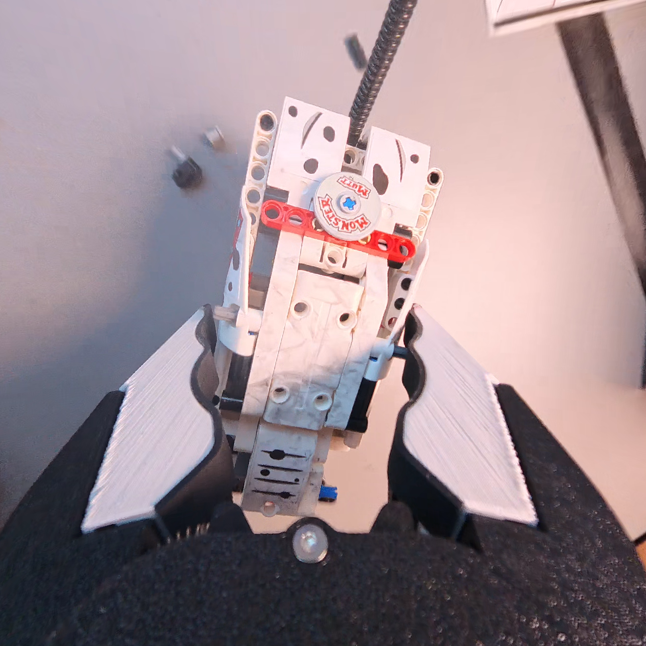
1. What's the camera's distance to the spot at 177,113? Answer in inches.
Approximately 6.7 inches
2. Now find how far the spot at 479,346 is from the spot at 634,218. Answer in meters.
Approximately 0.138 meters
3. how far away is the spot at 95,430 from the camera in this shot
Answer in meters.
Approximately 0.073 meters
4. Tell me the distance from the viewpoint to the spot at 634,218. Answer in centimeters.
Approximately 23.0 centimeters
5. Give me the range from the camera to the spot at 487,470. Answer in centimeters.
Approximately 6.7 centimeters
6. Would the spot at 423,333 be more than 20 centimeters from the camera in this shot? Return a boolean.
False
